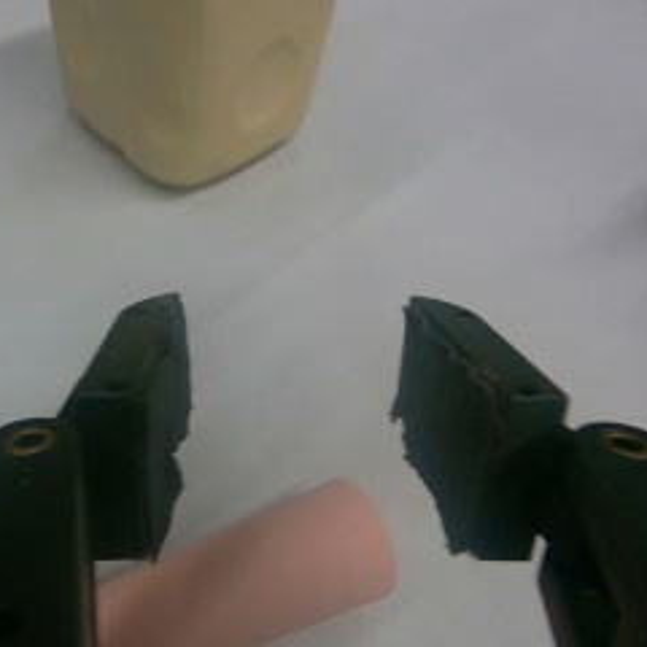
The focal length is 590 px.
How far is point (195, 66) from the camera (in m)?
0.18
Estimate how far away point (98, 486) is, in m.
0.08
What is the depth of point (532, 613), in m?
0.16
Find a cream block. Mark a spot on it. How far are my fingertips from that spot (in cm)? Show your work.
Where the fingertips would meet: pixel (289, 362), depth ≈ 11.4 cm
Cream block: pixel (187, 71), depth ≈ 18.0 cm
Ahead = object depth − fingertip depth = 18.0 − 11.4 = 6.6 cm
Right of the fingertips ≈ -2.6 cm
Down from the fingertips ≈ -8.5 cm
Total distance = √(ahead² + right² + down²) = √(6.6² + (-2.6)² + (-8.5)²) = 11.1 cm
